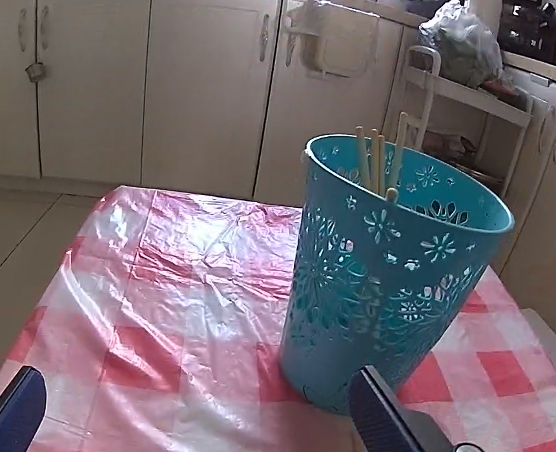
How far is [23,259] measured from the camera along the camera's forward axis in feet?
3.030

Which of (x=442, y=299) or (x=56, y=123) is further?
(x=56, y=123)

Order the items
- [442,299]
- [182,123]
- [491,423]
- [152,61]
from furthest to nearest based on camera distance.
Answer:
[182,123] → [152,61] → [491,423] → [442,299]

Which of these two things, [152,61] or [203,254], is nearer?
[203,254]

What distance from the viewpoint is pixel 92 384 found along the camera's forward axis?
0.729 feet

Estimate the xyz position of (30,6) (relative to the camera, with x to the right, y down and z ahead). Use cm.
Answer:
(-70.6, -70.3, 90.7)

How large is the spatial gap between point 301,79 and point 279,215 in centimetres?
76.1

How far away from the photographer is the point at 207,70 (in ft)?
3.572

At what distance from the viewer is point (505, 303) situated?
0.420 meters

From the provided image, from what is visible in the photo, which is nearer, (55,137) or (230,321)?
(230,321)

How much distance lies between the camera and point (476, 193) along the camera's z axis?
0.252 metres

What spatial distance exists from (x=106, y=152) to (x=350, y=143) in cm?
111.2

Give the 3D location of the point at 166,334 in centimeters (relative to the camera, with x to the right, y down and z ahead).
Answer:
(-8.1, 8.1, 28.0)

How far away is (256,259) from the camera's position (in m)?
0.394

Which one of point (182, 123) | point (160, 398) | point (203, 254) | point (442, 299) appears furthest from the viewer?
point (182, 123)

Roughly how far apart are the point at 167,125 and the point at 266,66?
35.1 centimetres

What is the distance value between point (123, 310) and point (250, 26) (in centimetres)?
98.4

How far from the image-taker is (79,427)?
0.631 feet

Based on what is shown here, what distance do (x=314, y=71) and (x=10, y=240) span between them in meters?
1.033

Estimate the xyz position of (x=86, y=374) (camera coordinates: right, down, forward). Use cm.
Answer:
(-12.4, 9.8, 22.8)

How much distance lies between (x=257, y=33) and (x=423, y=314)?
1041 millimetres

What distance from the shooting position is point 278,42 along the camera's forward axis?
1061 millimetres

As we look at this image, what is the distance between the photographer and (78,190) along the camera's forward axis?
1.246 meters
